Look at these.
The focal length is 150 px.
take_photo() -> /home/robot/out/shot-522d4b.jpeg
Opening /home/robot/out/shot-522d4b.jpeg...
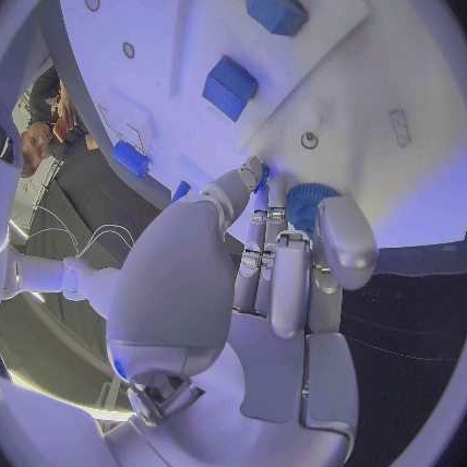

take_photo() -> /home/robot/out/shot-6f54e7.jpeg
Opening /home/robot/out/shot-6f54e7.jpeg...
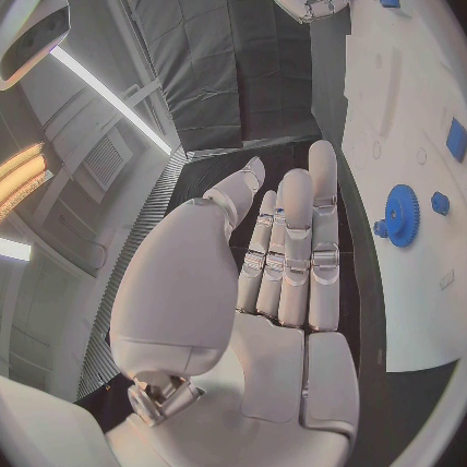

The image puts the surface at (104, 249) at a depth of 46.4 inches.
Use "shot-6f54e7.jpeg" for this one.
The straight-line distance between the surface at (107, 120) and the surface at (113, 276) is 57.5 inches.
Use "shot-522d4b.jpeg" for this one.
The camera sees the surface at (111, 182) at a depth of 41.4 inches.
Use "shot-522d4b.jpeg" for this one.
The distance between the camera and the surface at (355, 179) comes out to 3.1 inches.
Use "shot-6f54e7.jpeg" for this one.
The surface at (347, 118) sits 9.0 inches from the camera.
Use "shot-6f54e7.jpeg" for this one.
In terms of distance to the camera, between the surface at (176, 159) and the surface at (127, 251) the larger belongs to the surface at (176, 159).
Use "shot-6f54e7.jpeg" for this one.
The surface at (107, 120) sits 45.8 inches from the camera.
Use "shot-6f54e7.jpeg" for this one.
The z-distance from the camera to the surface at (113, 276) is 43.1 inches.
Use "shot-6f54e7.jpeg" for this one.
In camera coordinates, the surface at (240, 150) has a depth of 48.8 inches.
